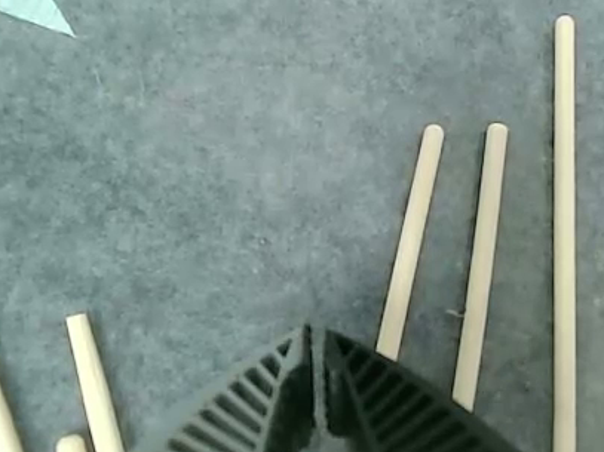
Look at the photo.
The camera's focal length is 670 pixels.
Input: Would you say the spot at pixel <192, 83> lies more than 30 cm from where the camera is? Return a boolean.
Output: false
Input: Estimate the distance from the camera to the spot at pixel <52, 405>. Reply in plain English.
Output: Looking through the camera, the spot at pixel <52, 405> is about 15.8 cm away.
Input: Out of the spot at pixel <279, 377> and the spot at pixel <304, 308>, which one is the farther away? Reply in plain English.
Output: Of the spot at pixel <279, 377> and the spot at pixel <304, 308>, the one with the larger depth is the spot at pixel <304, 308>.
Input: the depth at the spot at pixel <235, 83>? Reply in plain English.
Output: Measured from the camera, the spot at pixel <235, 83> is 17.9 cm away.
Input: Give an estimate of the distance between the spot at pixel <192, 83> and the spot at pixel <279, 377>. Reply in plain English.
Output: The Euclidean distance from the spot at pixel <192, 83> to the spot at pixel <279, 377> measures 9.3 cm.
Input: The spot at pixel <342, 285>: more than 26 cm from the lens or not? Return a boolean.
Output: false
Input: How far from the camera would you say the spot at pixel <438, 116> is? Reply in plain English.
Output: The picture puts the spot at pixel <438, 116> at a depth of 18.6 cm.
